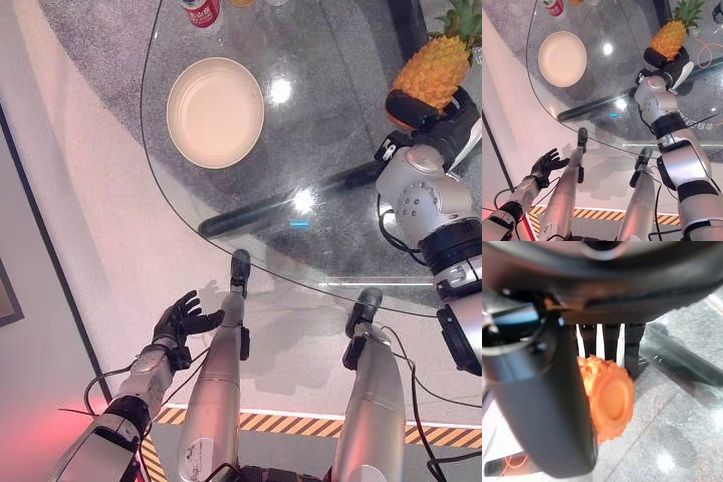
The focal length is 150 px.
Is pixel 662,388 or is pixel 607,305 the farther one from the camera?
pixel 662,388

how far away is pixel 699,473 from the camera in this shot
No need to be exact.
39cm

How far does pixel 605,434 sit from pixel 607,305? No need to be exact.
9cm

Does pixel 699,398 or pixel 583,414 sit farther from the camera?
pixel 699,398

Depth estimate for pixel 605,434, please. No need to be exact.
11cm

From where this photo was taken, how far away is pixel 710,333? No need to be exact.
46cm

